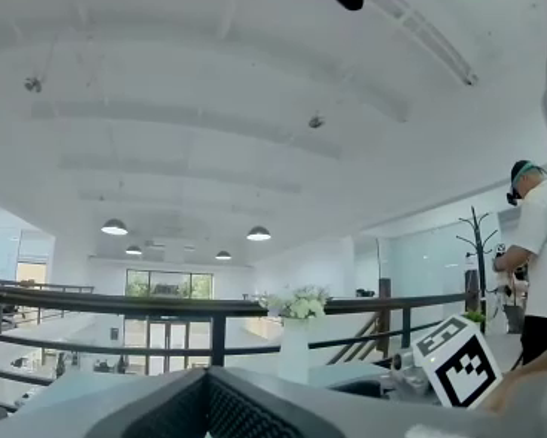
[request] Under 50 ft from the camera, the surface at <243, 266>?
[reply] Yes
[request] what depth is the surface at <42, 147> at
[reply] Roughly 9.1 ft
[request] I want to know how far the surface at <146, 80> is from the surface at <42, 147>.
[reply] Roughly 8.3 ft
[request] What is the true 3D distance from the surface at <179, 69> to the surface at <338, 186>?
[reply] Roughly 13.4 ft
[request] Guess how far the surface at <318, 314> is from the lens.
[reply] Roughly 2.1 ft
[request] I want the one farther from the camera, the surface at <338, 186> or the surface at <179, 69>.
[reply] The surface at <338, 186>
